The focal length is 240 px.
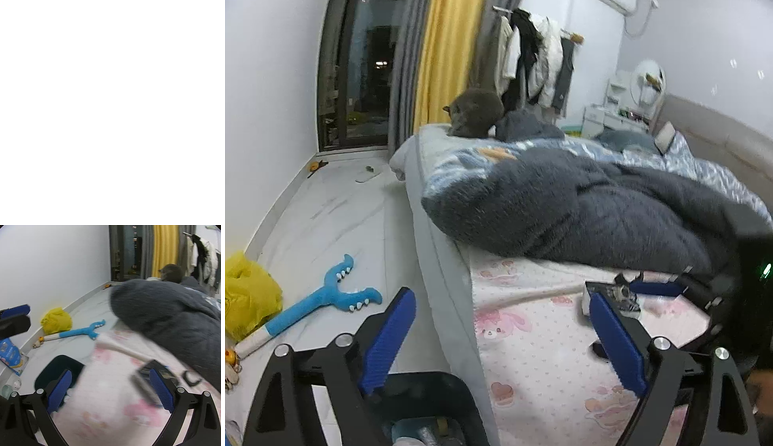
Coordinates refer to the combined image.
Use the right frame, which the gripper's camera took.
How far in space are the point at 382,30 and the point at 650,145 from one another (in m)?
2.375

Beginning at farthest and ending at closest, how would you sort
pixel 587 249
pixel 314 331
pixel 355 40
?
1. pixel 355 40
2. pixel 314 331
3. pixel 587 249

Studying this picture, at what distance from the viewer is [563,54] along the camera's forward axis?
168.2 cm

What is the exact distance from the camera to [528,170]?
12.47 inches

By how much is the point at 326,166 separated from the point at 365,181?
1.960ft

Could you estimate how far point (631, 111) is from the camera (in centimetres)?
202.1

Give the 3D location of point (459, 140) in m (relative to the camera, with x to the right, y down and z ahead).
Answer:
(-0.152, -0.316, 0.901)

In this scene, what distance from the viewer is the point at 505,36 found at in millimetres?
1386

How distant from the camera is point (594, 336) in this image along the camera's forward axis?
0.249m

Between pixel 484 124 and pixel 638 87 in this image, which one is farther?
pixel 638 87

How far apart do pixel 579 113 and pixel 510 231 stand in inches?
98.10

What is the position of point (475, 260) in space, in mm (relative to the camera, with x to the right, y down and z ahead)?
(-35, 56, 358)

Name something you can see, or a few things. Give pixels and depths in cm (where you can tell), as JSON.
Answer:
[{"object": "yellow plastic bag", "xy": [243, 294]}, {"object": "black trash bin", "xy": [428, 383], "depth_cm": 32.9}, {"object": "blue toothed plush toy", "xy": [319, 304], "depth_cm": 63.3}]

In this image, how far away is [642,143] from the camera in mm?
1385

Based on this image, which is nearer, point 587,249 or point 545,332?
point 545,332

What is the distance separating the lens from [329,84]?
1.500 m

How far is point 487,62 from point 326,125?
1.552 meters

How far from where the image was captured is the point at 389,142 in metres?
1.707
